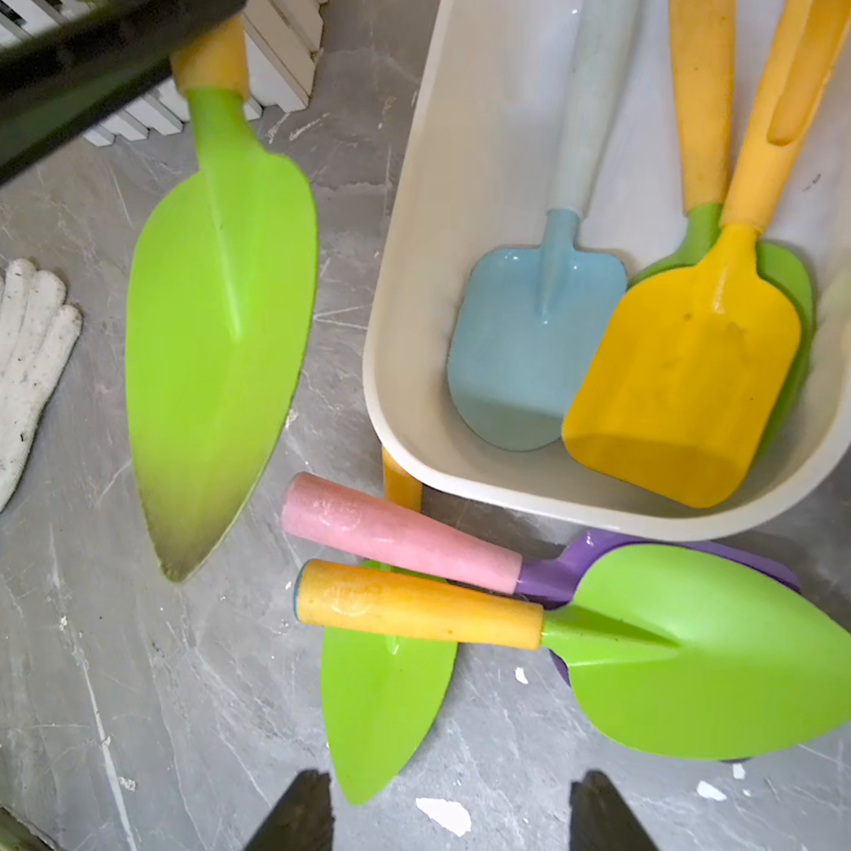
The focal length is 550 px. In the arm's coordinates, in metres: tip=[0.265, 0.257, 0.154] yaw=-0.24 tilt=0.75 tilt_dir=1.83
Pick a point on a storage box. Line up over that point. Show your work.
Storage box: pixel (492, 95)
Where the gripper would land: (575, 683)
Error right in the picture ≈ -0.025 m
Error up in the picture ≈ 0.242 m
Picture right, in the arm's axes = (cos(yaw), sin(yaw)) = (cos(-0.24), sin(-0.24)) = (0.971, -0.238)
Picture up, in the arm's axes = (-sin(yaw), cos(yaw)) = (0.238, 0.971)
Move = error right × picture right + error up × picture up = -0.025 × (0.971, -0.238) + 0.242 × (0.238, 0.971) = (0.033, 0.241) m
New position = tip + move = (0.265, 0.257) + (0.033, 0.241) = (0.298, 0.498) m
Length of the move = √(0.033² + 0.241²) = 0.243 m
Lined up to begin with (within 0.02 m)? 0.243 ≥ 0.02, so no
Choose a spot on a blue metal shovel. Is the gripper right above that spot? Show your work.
Blue metal shovel: pixel (541, 296)
Where the gripper would land: (575, 683)
Error right in the picture ≈ -0.009 m
Error up in the picture ≈ 0.156 m
Picture right, in the arm's axes = (cos(yaw), sin(yaw)) = (cos(-0.24), sin(-0.24)) = (0.971, -0.238)
Picture up, in the arm's axes = (-sin(yaw), cos(yaw)) = (0.238, 0.971)
Move = error right × picture right + error up × picture up = -0.009 × (0.971, -0.238) + 0.156 × (0.238, 0.971) = (0.028, 0.154) m
New position = tip + move = (0.265, 0.257) + (0.028, 0.154) = (0.293, 0.411) m
Length of the move = √(0.028² + 0.154²) = 0.157 m
Lined up (within 0.02 m)? 0.157 ≥ 0.02, so no
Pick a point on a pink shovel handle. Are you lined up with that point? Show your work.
Pink shovel handle: pixel (335, 516)
Where the gripper would land: (575, 683)
Error right in the picture ≈ -0.087 m
Error up in the picture ≈ 0.061 m
Picture right, in the arm's axes = (cos(yaw), sin(yaw)) = (cos(-0.24), sin(-0.24)) = (0.971, -0.238)
Picture up, in the arm's axes = (-sin(yaw), cos(yaw)) = (0.238, 0.971)
Move = error right × picture right + error up × picture up = -0.087 × (0.971, -0.238) + 0.061 × (0.238, 0.971) = (-0.070, 0.080) m
New position = tip + move = (0.265, 0.257) + (-0.070, 0.080) = (0.195, 0.337) m
Length of the move = √((-0.070)² + 0.080²) = 0.106 m
Lined up (within 0.02 m)? 0.106 ≥ 0.02, so no
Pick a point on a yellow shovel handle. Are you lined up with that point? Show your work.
Yellow shovel handle: pixel (812, 65)
Where the gripper would land: (575, 683)
Error right in the picture ≈ 0.095 m
Error up in the picture ≈ 0.206 m
Picture right, in the arm's axes = (cos(yaw), sin(yaw)) = (cos(-0.24), sin(-0.24)) = (0.971, -0.238)
Picture up, in the arm's axes = (-sin(yaw), cos(yaw)) = (0.238, 0.971)
Move = error right × picture right + error up × picture up = 0.095 × (0.971, -0.238) + 0.206 × (0.238, 0.971) = (0.141, 0.177) m
New position = tip + move = (0.265, 0.257) + (0.141, 0.177) = (0.406, 0.434) m
Length of the move = √(0.141² + 0.177²) = 0.226 m
Lined up (within 0.02 m)? 0.226 ≥ 0.02, so no
